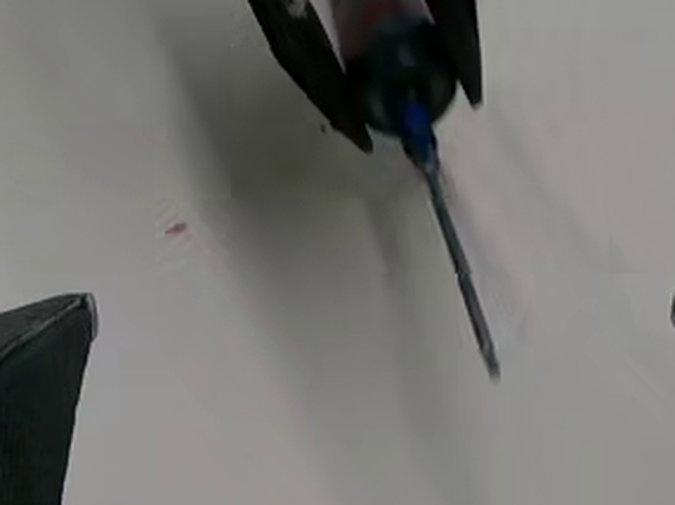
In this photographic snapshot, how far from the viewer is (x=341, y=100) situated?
0.287 m

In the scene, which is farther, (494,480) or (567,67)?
(567,67)

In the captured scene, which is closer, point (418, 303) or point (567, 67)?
point (418, 303)

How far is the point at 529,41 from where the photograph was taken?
1.310ft

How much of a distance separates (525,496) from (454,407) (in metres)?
0.034

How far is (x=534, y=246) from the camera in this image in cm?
34.1

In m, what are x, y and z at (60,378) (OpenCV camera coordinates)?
(-0.027, 0.012, 0.089)

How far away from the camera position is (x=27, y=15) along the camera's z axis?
0.327 m

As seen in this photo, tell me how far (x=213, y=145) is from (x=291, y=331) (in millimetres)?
74

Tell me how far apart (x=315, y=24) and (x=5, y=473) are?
220mm

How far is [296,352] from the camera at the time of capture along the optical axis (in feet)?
0.951

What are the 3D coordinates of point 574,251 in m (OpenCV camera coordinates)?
(0.086, 0.000, 0.345)

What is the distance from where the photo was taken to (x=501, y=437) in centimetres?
29.5

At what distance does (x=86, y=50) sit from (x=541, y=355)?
19.0 centimetres

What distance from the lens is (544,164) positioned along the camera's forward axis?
36.3 cm

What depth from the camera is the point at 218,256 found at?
30.0 cm

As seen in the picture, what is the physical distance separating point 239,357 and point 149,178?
0.228ft

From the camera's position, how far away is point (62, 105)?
1.025ft

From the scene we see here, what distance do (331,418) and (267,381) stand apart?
2.2 cm

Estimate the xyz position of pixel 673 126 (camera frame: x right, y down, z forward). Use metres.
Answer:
(0.141, -0.053, 0.397)
